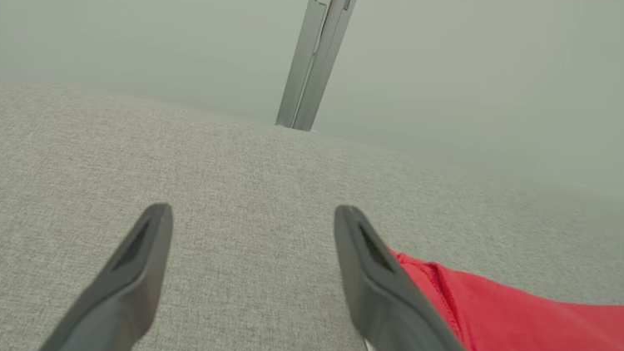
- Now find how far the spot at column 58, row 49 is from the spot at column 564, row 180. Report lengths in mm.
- 1048 mm
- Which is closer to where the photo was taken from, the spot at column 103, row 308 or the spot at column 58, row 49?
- the spot at column 103, row 308
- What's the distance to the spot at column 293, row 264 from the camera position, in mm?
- 265 mm
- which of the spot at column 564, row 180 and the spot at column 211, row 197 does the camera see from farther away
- the spot at column 564, row 180
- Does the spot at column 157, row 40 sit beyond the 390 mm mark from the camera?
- yes
